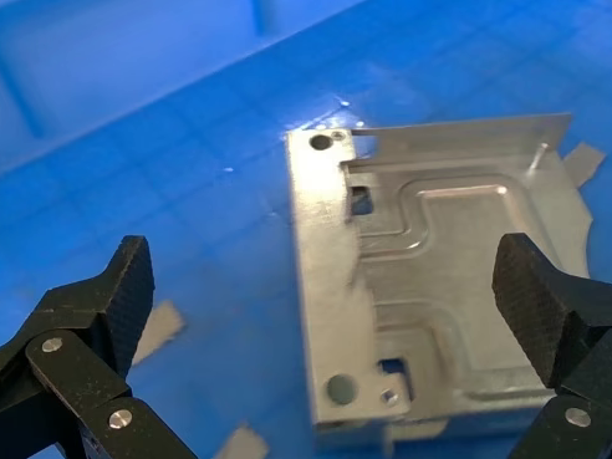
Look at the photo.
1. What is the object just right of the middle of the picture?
It is a silver-coloured sheet metal bracket or tray with raised edges and holes.
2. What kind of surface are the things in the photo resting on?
A shiny blue plastic surface
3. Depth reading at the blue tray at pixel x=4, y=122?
About 15.1 inches.
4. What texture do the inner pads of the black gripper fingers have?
A fine bumpy, grid-like texture
